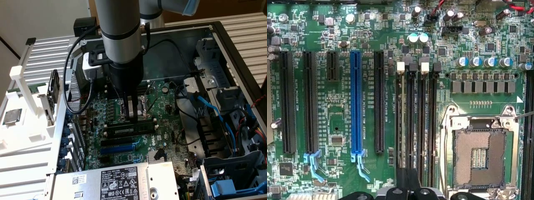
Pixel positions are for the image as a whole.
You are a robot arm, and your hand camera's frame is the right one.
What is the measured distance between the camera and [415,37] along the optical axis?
18.9 cm

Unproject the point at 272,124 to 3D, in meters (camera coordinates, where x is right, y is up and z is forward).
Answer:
(-0.111, -0.021, 0.182)

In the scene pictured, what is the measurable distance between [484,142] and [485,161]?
0.018 m

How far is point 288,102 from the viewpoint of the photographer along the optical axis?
0.612ft

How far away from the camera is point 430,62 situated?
0.658 feet

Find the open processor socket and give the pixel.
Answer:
(482, 151)

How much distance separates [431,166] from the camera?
0.688 ft

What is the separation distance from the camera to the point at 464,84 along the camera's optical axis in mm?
201

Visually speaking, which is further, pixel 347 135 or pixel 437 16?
pixel 347 135

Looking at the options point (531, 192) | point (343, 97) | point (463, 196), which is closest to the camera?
point (463, 196)

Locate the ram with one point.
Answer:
(410, 124)

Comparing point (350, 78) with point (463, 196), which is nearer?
point (463, 196)

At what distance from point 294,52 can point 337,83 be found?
0.048m

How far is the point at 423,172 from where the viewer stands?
0.687ft

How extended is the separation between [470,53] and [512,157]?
111 mm

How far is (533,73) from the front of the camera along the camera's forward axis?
0.202 meters

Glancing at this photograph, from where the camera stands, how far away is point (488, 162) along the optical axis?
214 mm

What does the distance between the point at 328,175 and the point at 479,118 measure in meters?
0.152

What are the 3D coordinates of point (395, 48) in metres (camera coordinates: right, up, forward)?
(-0.005, 0.048, 0.197)
